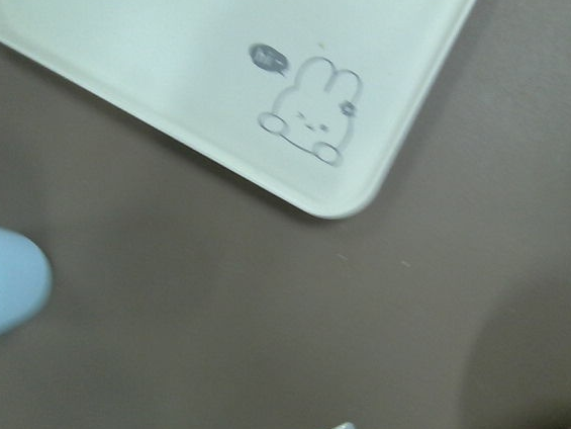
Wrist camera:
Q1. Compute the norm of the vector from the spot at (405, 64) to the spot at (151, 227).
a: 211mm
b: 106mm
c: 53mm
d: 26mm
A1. a

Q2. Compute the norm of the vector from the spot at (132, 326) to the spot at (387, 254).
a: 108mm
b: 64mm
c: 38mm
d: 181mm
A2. d

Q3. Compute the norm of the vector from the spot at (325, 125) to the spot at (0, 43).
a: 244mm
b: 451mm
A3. a

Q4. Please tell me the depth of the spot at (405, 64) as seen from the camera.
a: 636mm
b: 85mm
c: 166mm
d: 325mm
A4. d

